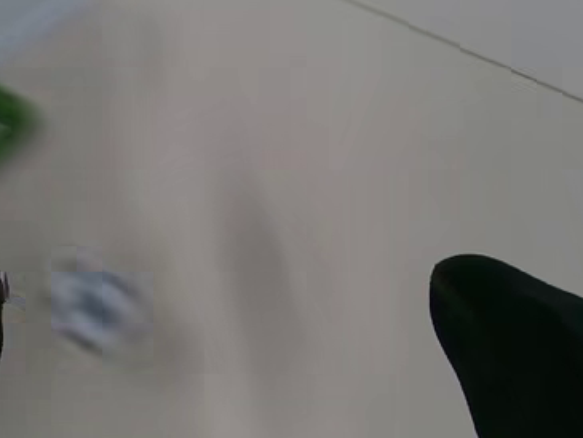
Quick one: depth of the surface at [417, 31]?
Answer: 29.1 cm
Which one's further back, the surface at [233, 243] or the surface at [503, 274]?
Answer: The surface at [233, 243]
Need depth of the surface at [489, 64] from the camera.
Answer: 28.2 cm
How far is the surface at [272, 219] from me, looking through this camera?
Answer: 21.7 cm
Need to know the nearer one: the surface at [261, 318] or the surface at [483, 389].
Answer: The surface at [483, 389]
How far is it from the surface at [272, 219] over to the surface at [483, 389]?
Answer: 13.4 cm
